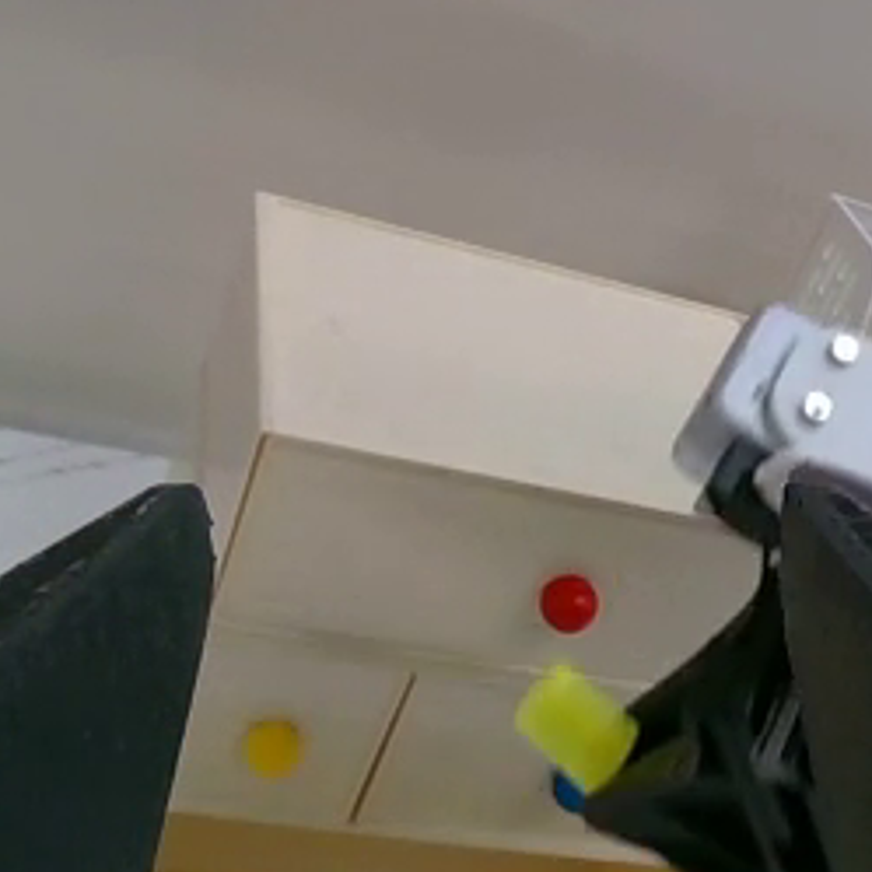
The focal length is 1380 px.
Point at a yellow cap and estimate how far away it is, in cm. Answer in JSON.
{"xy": [572, 723], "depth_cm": 38.5}
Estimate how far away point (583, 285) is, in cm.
57.1
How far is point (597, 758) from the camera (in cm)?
38.2
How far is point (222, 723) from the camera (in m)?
0.454
